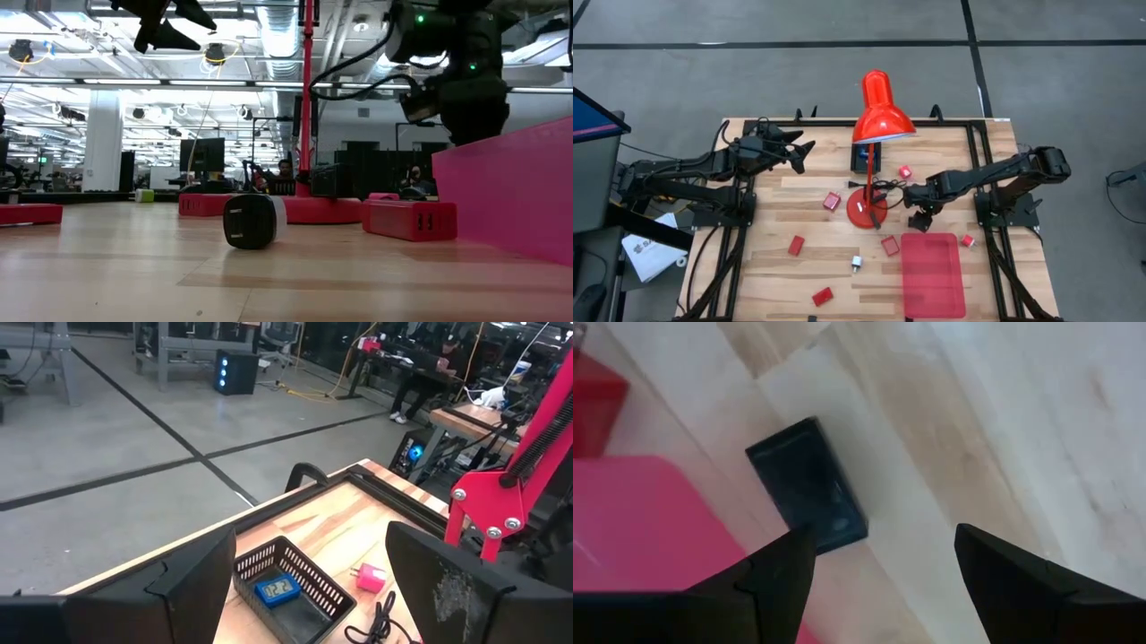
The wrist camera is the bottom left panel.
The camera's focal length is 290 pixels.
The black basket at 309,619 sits 13.7 inches from the gripper's fingertips.
